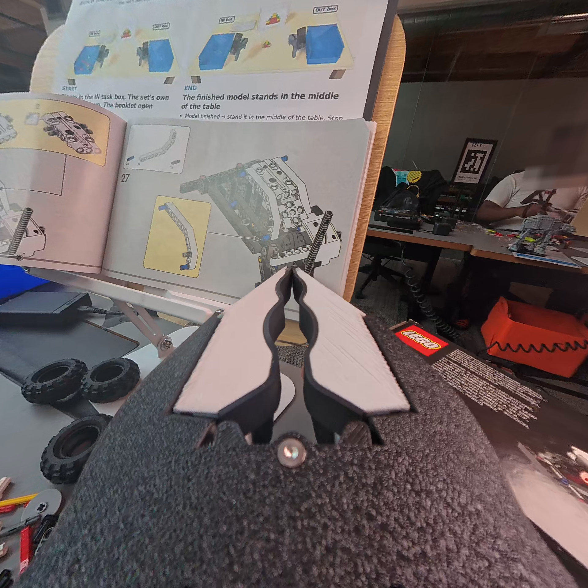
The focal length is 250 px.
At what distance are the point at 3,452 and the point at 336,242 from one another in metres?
0.357

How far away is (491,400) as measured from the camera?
0.139 m

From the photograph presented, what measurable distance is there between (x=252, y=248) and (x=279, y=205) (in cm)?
3.3

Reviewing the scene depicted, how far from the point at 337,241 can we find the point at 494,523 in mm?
130

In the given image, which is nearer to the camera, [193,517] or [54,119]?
[193,517]

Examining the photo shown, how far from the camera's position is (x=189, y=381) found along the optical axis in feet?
0.232

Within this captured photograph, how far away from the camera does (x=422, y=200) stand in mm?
1999

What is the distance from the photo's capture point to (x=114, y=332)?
1.304ft

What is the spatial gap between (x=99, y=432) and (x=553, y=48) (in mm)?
4060

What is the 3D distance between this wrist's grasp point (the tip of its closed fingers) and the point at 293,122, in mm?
96

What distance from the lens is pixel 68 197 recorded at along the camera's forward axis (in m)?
0.181

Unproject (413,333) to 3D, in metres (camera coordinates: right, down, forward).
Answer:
(0.095, 0.031, 0.196)

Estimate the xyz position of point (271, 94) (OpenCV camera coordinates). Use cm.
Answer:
(-1.5, -13.6, 16.8)

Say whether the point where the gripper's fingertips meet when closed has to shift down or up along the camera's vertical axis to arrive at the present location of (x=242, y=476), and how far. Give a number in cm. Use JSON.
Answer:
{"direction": "down", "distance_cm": 5.0}

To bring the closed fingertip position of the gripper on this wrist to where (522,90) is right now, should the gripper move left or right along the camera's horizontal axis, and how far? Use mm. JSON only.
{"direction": "right", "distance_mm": 2228}

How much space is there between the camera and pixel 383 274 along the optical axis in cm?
217.6

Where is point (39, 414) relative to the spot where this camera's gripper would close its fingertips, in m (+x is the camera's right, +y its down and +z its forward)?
(-0.274, 0.144, 0.113)

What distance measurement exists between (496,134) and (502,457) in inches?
142.95

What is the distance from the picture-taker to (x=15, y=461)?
225 mm

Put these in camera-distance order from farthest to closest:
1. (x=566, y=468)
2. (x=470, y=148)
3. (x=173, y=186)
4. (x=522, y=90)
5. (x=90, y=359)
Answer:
(x=522, y=90)
(x=470, y=148)
(x=90, y=359)
(x=173, y=186)
(x=566, y=468)

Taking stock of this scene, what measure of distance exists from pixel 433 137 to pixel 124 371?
3.585 metres

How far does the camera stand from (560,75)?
230.5 cm

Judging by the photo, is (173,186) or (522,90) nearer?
(173,186)

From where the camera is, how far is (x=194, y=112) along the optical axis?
0.185 metres

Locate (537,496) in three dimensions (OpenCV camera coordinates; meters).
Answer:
(0.097, 0.081, 0.098)

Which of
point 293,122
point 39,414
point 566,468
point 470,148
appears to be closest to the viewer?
point 566,468

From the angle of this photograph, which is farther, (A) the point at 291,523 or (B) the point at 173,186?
(B) the point at 173,186
